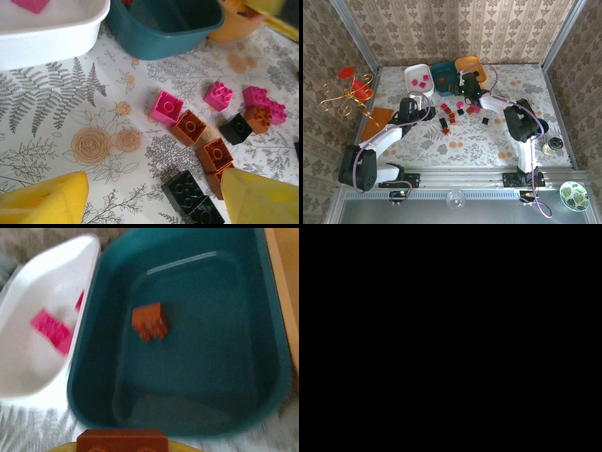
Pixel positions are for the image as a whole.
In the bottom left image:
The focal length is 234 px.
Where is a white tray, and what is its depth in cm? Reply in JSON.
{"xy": [15, 376], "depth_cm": 33.9}
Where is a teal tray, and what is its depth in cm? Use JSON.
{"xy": [205, 383], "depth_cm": 21.4}
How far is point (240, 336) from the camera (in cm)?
21.8
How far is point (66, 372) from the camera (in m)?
0.218
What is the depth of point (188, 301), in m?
0.267
